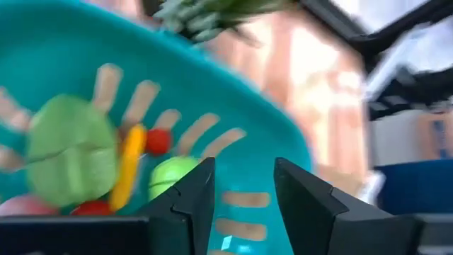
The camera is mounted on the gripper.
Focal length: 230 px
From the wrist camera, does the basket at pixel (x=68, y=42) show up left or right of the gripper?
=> Left.
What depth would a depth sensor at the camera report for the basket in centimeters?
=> Roughly 12.9 cm.
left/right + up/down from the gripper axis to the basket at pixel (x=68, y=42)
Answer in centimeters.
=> Left by 10.1 cm, up by 5.8 cm.
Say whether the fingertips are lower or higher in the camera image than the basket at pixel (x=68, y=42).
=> Lower.
